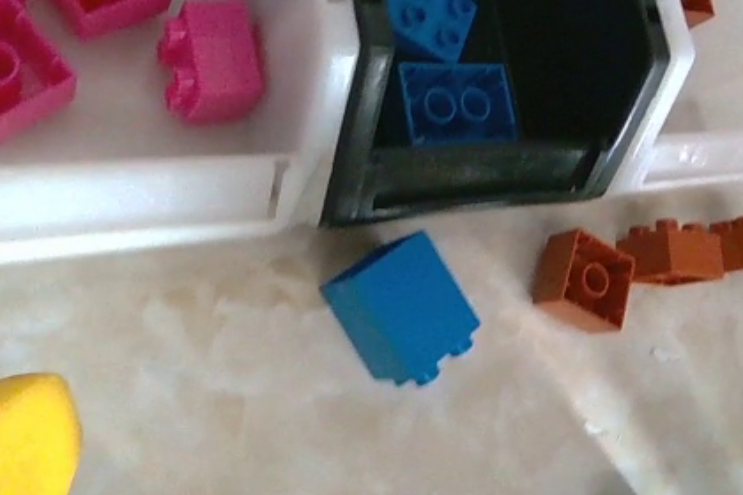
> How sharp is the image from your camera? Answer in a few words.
Somewhat soft and grainy
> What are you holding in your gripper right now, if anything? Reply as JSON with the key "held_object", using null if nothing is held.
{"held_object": null}
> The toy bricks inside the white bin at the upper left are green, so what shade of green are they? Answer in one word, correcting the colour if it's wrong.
Pink
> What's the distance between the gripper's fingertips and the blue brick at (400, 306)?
about 131 millimetres
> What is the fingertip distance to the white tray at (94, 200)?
about 125 millimetres
